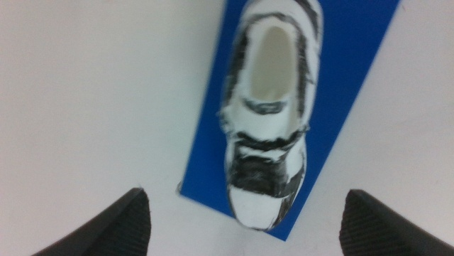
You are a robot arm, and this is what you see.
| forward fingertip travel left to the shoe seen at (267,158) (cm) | 7.3 |
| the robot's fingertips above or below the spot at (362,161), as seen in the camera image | below |
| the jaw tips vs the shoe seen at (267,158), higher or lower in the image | lower |
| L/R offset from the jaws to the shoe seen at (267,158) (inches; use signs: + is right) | 0.7 |
